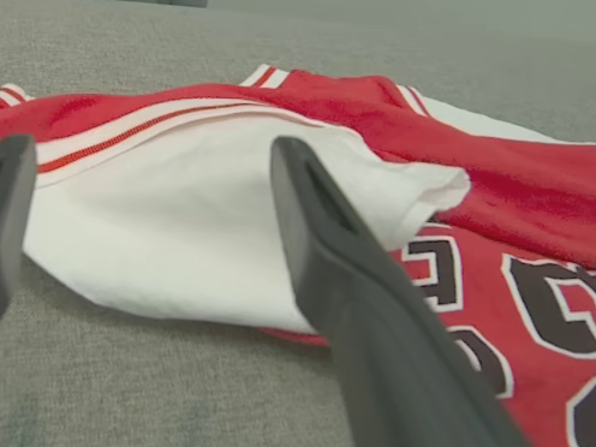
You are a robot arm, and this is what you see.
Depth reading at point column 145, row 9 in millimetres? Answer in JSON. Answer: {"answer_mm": 338}
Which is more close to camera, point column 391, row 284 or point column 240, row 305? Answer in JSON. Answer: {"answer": "point column 391, row 284"}
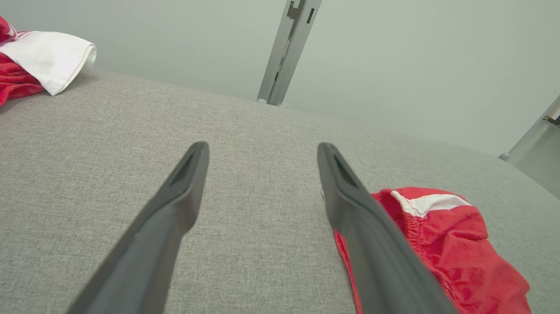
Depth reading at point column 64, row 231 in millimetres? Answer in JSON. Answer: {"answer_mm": 174}
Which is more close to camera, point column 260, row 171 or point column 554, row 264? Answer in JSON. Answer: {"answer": "point column 260, row 171"}
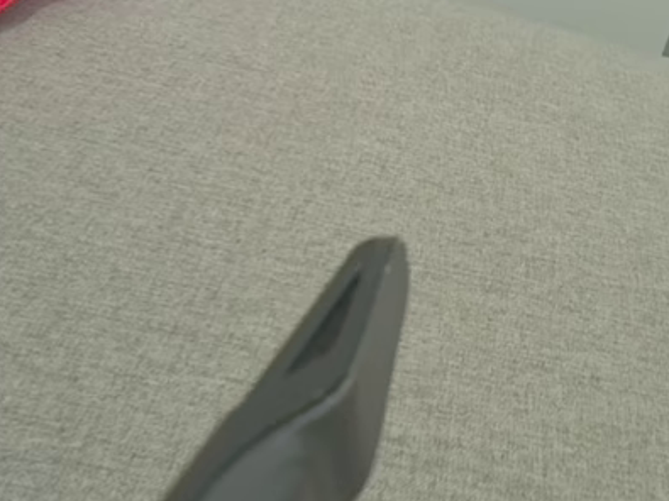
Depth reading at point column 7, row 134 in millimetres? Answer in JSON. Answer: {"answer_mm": 285}
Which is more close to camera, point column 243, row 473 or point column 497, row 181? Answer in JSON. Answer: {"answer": "point column 243, row 473"}
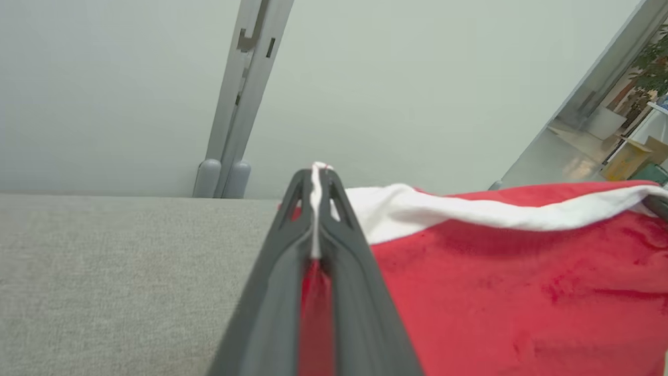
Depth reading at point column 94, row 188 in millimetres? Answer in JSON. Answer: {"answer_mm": 560}
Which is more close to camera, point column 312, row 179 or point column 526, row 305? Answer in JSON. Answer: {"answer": "point column 312, row 179"}
